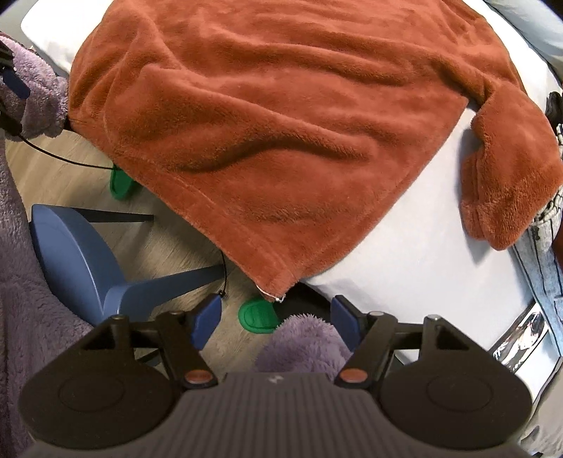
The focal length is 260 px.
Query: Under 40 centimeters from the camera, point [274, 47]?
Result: yes
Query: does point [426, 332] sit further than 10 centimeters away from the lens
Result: no
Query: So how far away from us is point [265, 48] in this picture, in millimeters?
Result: approximately 202 millimeters
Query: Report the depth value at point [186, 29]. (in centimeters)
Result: approximately 20.6 centimeters
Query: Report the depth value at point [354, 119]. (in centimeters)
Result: approximately 20.3 centimeters
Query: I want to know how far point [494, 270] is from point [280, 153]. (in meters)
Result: approximately 0.254 meters
